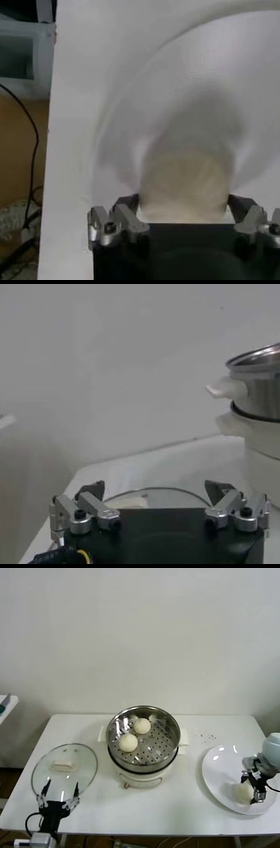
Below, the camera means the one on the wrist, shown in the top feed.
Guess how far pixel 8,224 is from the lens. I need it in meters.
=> Looks like 0.992 m.
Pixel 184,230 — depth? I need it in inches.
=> The camera is 6.0 in from pixel 184,230.
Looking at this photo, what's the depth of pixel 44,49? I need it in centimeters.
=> The camera is 77.9 cm from pixel 44,49.
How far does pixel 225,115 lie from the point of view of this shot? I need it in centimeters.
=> Estimated at 22.7 cm.
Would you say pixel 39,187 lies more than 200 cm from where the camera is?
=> No.
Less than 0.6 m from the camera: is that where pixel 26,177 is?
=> No.
